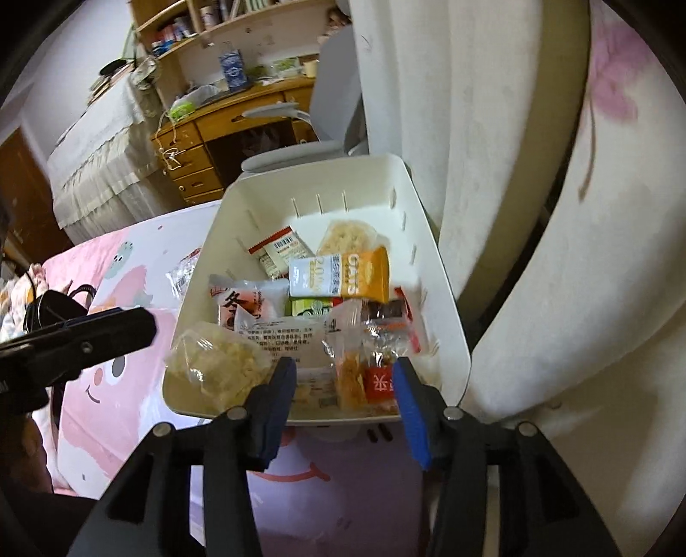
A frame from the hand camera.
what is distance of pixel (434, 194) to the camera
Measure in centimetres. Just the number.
22.6
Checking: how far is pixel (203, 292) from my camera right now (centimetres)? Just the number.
25.0
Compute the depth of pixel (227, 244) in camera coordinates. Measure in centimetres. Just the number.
30.8
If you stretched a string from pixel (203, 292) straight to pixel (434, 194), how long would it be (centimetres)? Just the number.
25.4
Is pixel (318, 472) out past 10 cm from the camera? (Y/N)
Y
